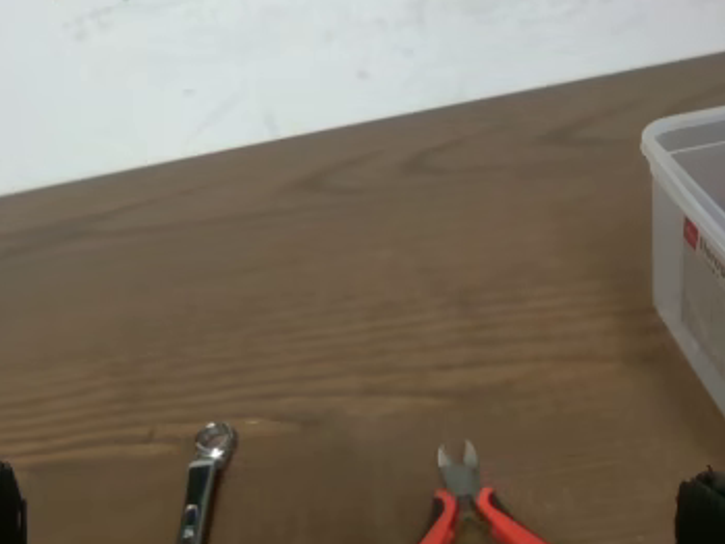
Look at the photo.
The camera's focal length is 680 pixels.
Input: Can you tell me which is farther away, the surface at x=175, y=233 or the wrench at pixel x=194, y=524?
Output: The surface at x=175, y=233.
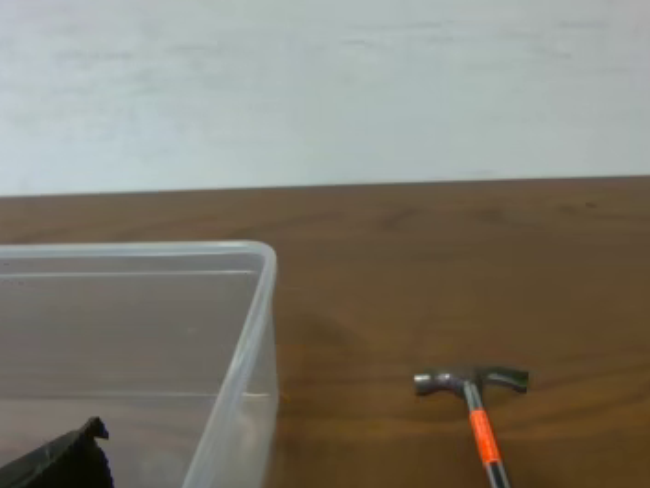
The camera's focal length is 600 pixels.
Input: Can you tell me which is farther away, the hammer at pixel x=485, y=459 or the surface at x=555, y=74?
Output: The surface at x=555, y=74.
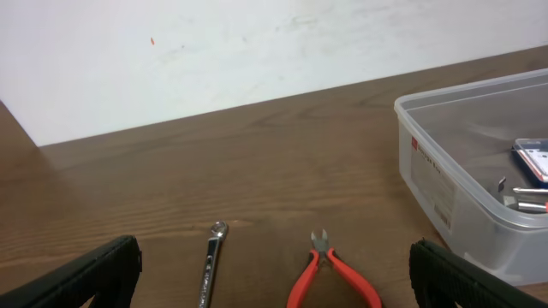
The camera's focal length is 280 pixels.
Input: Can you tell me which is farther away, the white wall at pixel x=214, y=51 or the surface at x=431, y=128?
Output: The white wall at pixel x=214, y=51.
